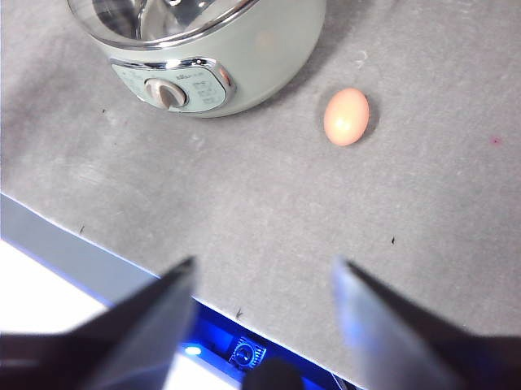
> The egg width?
0.044 m.
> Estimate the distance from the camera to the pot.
0.341 m.
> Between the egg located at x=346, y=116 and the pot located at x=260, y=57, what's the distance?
0.098 m.
